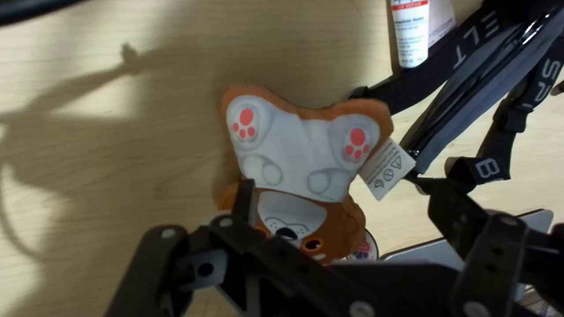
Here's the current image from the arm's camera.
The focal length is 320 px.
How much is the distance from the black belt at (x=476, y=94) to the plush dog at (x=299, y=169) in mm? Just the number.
177
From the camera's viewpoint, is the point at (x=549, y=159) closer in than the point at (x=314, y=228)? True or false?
false
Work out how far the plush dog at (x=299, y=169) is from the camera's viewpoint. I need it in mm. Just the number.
184
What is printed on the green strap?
The strap is black, not green, and it has white lettering on it.
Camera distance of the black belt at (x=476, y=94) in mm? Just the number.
263
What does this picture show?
A black robot gripper is over a light wooden surface with a brown and white plush animal, a black strap with white lettering and a small white bottle-like item.
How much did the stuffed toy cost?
Can't tell from the photo.
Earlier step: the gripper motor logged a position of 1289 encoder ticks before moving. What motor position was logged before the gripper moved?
1289 encoder ticks
